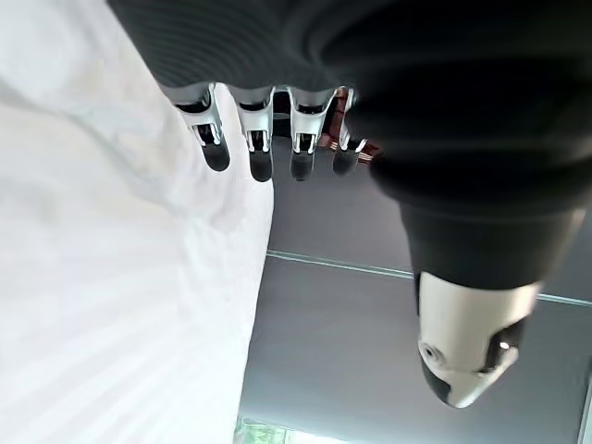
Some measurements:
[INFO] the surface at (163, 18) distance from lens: 64 mm
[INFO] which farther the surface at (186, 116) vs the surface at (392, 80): the surface at (186, 116)
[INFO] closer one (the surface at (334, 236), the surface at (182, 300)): the surface at (182, 300)
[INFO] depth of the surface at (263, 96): 128 mm
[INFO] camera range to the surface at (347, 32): 52 mm
